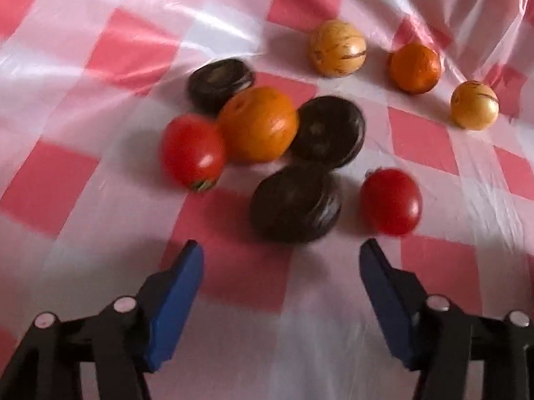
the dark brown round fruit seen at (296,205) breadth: 4.0 centimeters
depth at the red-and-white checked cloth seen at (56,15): 12.4 centimeters
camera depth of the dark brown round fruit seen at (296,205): 12.3 centimeters
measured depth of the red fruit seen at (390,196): 13.4 centimeters
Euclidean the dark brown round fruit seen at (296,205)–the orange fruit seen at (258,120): 4.5 centimeters
